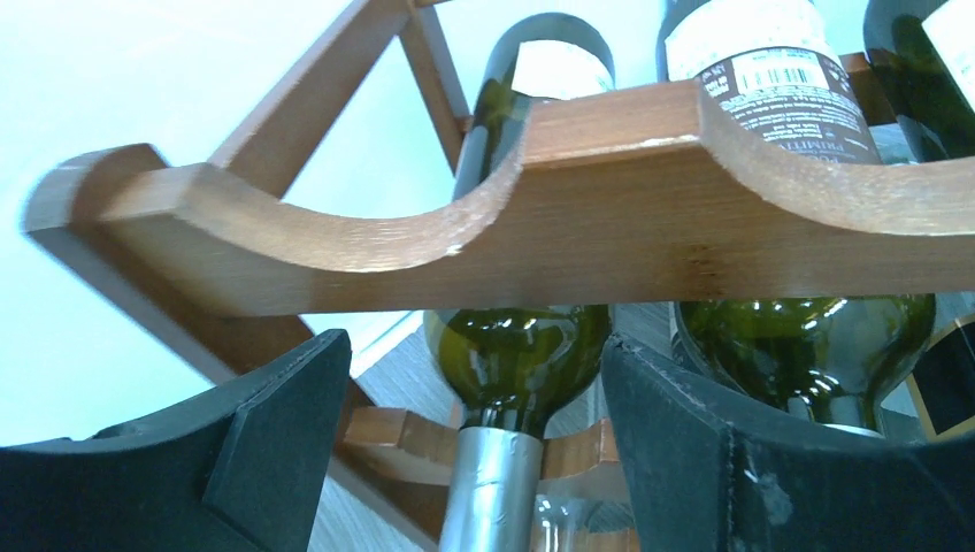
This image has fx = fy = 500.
- Does the wine bottle @ x=919, y=40 appear somewhere other than right of the photo's centre?
= no
- Which side of the wine rack @ x=715, y=217 would you tap to send it toward the middle of the picture, left or right?
= right
- Which way, left or right, is the correct direction to pan the camera to centre the wine bottle @ x=919, y=40?
= right
